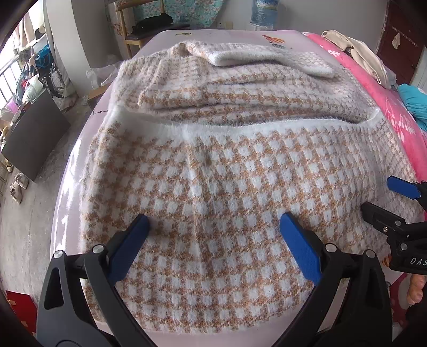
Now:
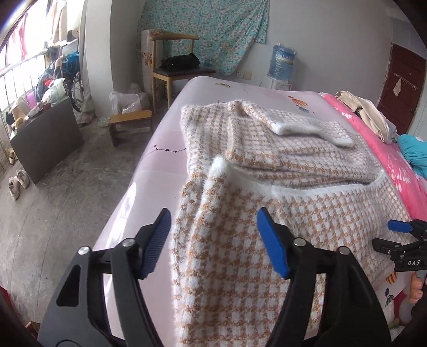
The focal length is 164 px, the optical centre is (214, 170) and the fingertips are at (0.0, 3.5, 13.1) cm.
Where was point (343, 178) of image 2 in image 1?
[313, 112]
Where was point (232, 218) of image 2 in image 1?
[130, 172]
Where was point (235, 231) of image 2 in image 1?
[131, 187]
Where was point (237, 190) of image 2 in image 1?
[138, 139]
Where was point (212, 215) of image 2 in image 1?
[101, 171]
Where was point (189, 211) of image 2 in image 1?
[90, 170]
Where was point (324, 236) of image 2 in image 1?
[267, 196]
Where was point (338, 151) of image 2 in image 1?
[307, 78]
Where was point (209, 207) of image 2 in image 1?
[98, 162]
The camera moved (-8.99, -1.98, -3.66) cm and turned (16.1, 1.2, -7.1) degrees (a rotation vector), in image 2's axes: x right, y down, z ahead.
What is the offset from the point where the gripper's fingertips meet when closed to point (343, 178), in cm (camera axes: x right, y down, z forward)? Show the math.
In image 1: (313, 112)
Lens distortion: too large to triangulate
Estimated depth ≈ 19.2 cm
Right of the camera ≈ 19.4 cm
Down from the camera ≈ 1.3 cm
From the fingertips = (right, down, depth) - fingertips = (19.4, 1.3, 19.2) - (0.0, 3.5, 13.1) = (19.4, -2.2, 6.1) cm
If I closed now, would that point be between the fingertips? no
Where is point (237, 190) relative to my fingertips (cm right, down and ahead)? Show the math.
In image 1: (138, 139)
Lens distortion: small
Corrected for the turn = (138, 139) rotated by (-16.1, -1.2, 7.1) degrees = (137, 176)
Shift in x = 137 - 237 = -100 px
Pixels from centre = 137 - 214 = -77 px
Depth = (focal length · move right - pixels from centre · move ahead) / shift = (164 · (-8.99) - (-77) · (-3.66)) / (-100) = (-1474.36 - 281.82) / (-100) = -1756.18 / (-100) = 17.6 cm
Right of the camera = (x - centre x) · depth / focal length = (237 - 214) · 17.6 / 164 = 2.5 cm
Down from the camera = (y - centre y) · depth / focal length = (190 - 170) · 17.6 / 164 = 2.1 cm
From the fingertips = (right, down, depth) - fingertips = (2.5, 2.1, 17.6) - (0.0, 3.5, 13.1) = (2.5, -1.4, 4.5) cm
If I closed now, would that point be between the fingertips? no
